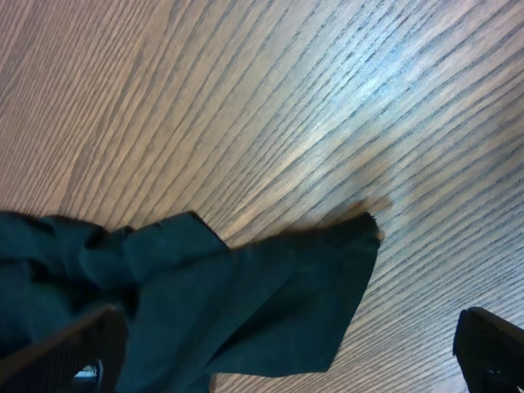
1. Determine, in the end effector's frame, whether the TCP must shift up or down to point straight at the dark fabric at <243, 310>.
down
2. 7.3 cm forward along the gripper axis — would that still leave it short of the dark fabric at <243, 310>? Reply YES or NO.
YES.
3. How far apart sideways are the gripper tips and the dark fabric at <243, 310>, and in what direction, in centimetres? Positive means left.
3.1
